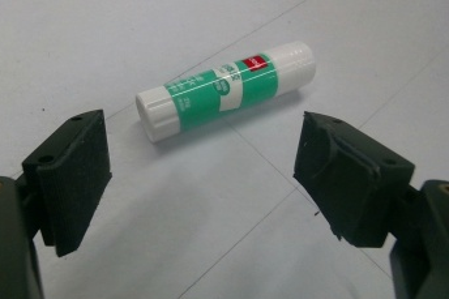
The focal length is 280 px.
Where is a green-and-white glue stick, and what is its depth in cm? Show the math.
Pixel: (180, 105)
Opposite edges: (220, 66), (234, 108)
Size in pixels = √((234 − 220)² + (108 − 66)²) = 44 px
Physical size ≈ 2.3 cm
Distance = focal length × physical size ÷ size in pixels = 280 × 2.3 ÷ 44 = 14.6 cm
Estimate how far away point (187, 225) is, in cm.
13.1
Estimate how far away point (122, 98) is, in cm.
16.2
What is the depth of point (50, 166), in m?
0.072
